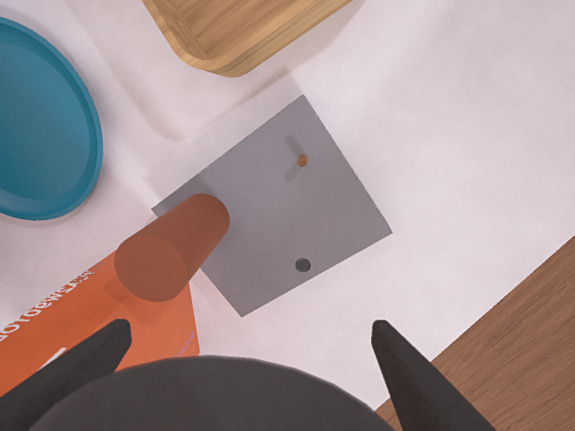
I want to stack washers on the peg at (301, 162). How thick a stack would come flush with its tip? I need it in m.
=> 0.012
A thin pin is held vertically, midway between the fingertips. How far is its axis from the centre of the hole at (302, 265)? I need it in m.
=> 0.028
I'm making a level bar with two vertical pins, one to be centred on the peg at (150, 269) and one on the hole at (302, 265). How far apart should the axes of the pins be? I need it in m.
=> 0.071
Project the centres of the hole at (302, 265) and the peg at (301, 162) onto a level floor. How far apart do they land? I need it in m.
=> 0.070
